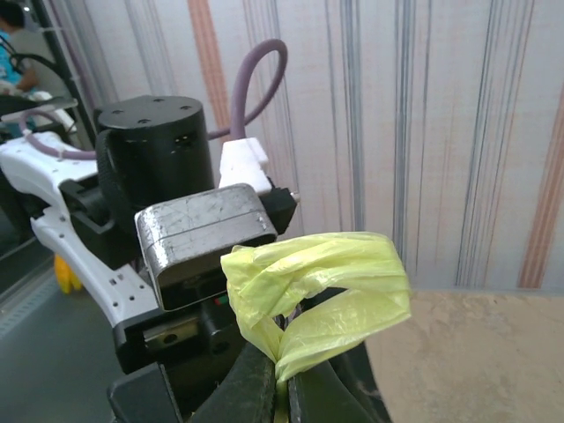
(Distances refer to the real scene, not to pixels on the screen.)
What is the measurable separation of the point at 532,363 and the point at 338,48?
503 mm

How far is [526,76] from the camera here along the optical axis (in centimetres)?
47.2

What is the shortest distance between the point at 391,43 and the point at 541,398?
491 millimetres

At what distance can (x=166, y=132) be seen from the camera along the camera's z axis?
176 mm

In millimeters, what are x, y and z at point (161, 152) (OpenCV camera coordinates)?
(-62, -30, 180)

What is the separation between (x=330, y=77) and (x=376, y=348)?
0.410 metres

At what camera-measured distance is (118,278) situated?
38.6 centimetres

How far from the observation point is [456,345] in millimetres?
487

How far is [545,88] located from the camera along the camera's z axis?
474mm

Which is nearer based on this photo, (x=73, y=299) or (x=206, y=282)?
(x=206, y=282)

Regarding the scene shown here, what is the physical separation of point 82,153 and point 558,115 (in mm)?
602

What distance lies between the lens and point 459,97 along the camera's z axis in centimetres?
50.3

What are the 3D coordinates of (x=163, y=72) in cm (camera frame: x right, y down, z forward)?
(-19.8, -23.3, 58.9)

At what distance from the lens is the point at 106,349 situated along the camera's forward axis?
573mm

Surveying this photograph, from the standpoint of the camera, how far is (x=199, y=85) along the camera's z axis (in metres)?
0.585

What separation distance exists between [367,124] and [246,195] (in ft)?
1.565

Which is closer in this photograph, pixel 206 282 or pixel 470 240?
pixel 206 282

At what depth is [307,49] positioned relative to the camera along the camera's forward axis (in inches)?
20.46

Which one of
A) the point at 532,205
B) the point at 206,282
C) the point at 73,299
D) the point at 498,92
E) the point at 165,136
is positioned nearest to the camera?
the point at 206,282

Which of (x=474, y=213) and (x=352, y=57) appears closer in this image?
(x=352, y=57)

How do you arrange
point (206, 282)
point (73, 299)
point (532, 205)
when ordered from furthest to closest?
point (73, 299) → point (532, 205) → point (206, 282)

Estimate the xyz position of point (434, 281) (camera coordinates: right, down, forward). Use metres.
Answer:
(0.296, 0.138, 0.659)

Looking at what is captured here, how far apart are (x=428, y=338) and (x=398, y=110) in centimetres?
34.4
